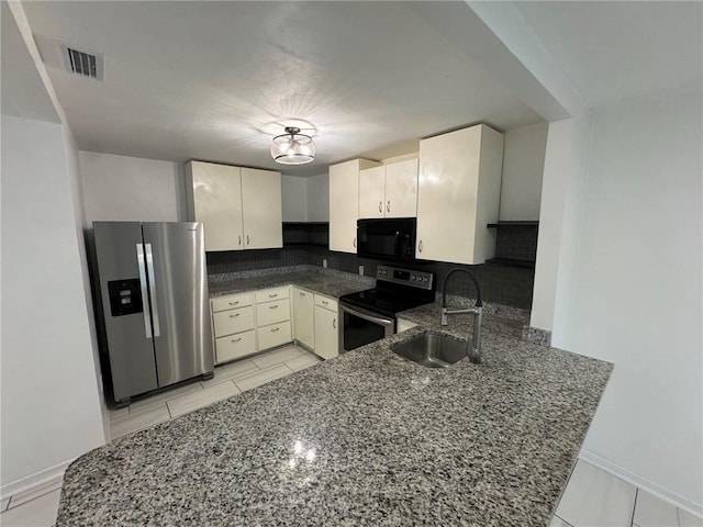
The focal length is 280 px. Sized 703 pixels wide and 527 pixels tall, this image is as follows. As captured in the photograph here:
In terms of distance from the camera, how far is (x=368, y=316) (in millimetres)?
2553

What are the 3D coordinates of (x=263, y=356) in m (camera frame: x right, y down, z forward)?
(-1.10, 1.16, 3.50)

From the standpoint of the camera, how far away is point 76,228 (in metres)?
1.78

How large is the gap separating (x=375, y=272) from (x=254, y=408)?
7.84ft

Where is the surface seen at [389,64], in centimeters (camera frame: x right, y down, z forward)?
(17, -90, 126)

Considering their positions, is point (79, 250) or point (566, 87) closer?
point (566, 87)

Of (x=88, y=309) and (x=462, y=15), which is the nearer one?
(x=462, y=15)

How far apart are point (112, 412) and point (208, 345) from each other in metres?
0.90

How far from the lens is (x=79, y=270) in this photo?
1.78 metres

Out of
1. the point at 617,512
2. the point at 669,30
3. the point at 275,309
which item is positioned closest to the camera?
the point at 669,30

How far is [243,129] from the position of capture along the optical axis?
82.1 inches

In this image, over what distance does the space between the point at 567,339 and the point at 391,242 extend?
1493 mm

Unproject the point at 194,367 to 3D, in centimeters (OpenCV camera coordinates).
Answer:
(-160, 106, 287)

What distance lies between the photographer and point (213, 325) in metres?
3.06

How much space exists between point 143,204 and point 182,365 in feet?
5.88

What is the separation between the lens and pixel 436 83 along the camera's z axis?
4.69ft

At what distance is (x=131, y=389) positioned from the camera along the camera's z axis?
8.32 ft

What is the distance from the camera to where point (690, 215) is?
1504 mm

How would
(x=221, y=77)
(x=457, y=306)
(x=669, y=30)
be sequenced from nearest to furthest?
(x=669, y=30), (x=221, y=77), (x=457, y=306)

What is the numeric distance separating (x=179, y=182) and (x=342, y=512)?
362 cm

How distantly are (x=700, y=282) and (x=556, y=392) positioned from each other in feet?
3.65

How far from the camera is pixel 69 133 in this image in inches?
78.5

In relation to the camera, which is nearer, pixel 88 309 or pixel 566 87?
pixel 566 87
